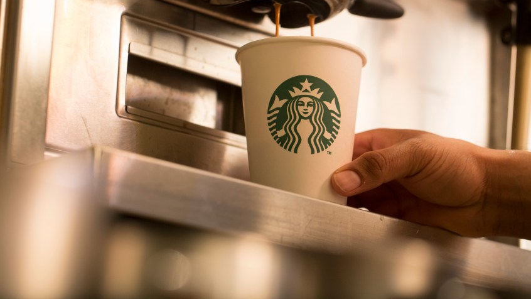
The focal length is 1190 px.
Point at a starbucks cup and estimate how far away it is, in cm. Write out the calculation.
Position in the image: (300, 110)
Endpoints: (300, 36), (300, 193)
Size in pixels = 193 - 36 = 157 px
Actual size: about 10.8 cm
Depth = focal length * actual size / size in pixels = 1190 * 10.8 / 157 = 81.9 cm
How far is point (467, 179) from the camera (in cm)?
87.1
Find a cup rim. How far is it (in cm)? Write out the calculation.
Position in the image: (302, 39)
Endpoints: (240, 46), (363, 53)
Size in pixels = sqrt((363 - 240)^2 + (53 - 46)^2) = 123 px
Actual size: about 8.5 cm
Depth = focal length * actual size / size in pixels = 1190 * 8.5 / 123 = 82.2 cm
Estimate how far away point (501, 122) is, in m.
1.181
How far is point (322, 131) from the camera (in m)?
0.811
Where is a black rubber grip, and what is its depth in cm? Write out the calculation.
Position in the image: (375, 7)
Endpoints: (351, 3), (403, 11)
Size in pixels = sqrt((403 - 351)^2 + (11 - 3)^2) = 53 px
Actual size: about 4.2 cm
Depth = focal length * actual size / size in pixels = 1190 * 4.2 / 53 = 94.3 cm
